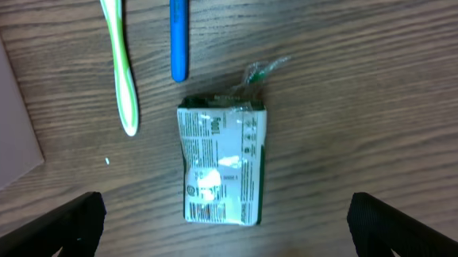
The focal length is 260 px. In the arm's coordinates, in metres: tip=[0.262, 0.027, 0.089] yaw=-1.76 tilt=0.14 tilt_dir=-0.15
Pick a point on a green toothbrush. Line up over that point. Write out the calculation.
Green toothbrush: at (128, 118)
Spot straight below the gripper: (223, 138)
Offset right in the image ≈ -0.067 m
Offset up in the image ≈ 0.005 m
Image right, in the arm's axes = (cos(yaw), sin(yaw)) = (cos(-1.76), sin(-1.76)) = (-0.188, -0.982)
Image up, in the arm's axes = (-sin(yaw), cos(yaw)) = (0.982, -0.188)
Move = offset right * image right + offset up * image up = -0.067 * (-0.188, -0.982) + 0.005 * (0.982, -0.188) = (0.018, 0.065) m
Target = tip + move = (0.262, 0.027) + (0.018, 0.065) = (0.280, 0.092) m
Length of the move = sqrt(0.018^2 + 0.065^2) = 0.067 m
Lined up before moving (within 0.02 m)? 0.067 >= 0.02, so no
